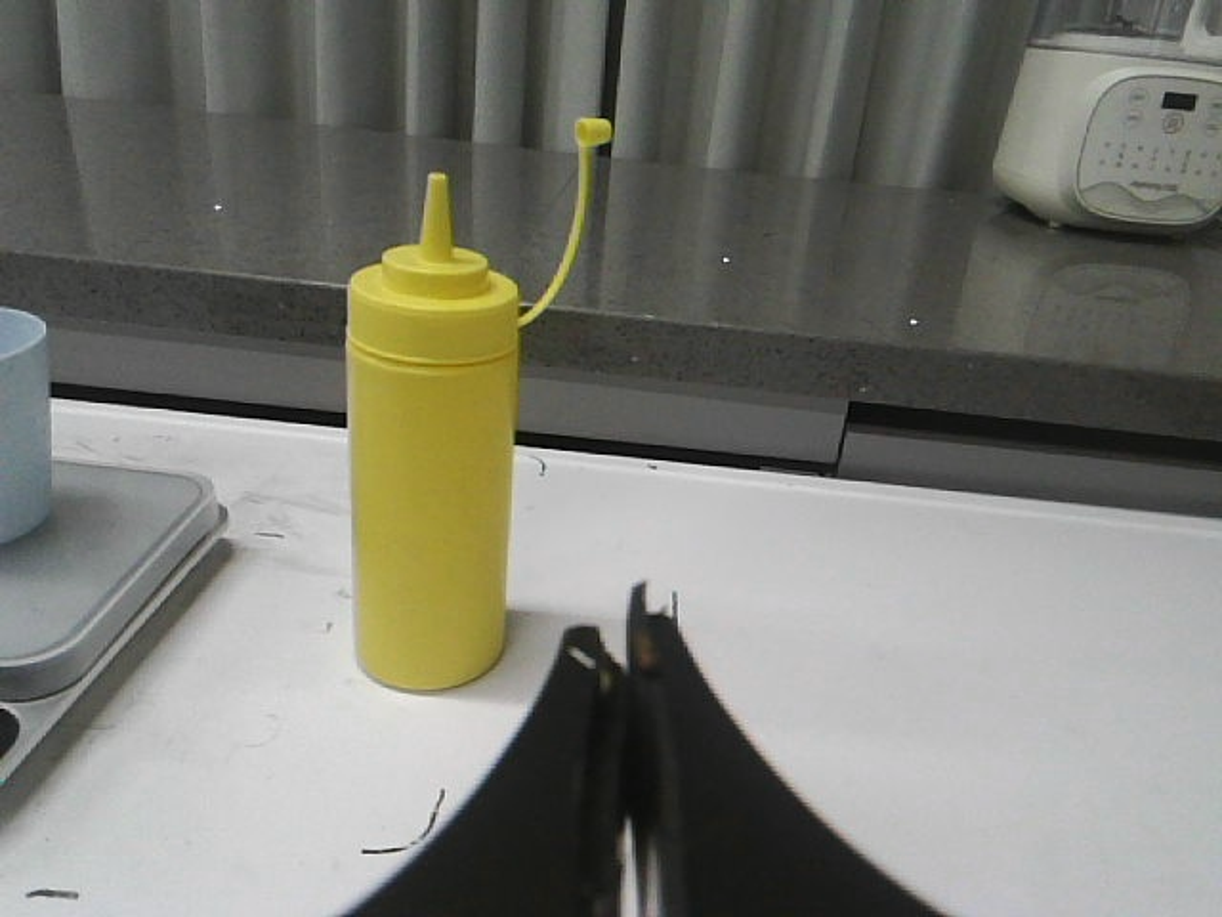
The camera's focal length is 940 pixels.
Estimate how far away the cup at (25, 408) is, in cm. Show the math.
Physical size: about 9.1 cm
Endpoints: (25, 314), (25, 533)
Size in the image = 533 - 314 = 219 px
Depth = focal length * physical size / size in the image = 940 * 9.1 / 219 = 39.1 cm
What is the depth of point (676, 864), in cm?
6.6
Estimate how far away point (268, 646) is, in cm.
40.3
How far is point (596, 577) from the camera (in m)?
0.473
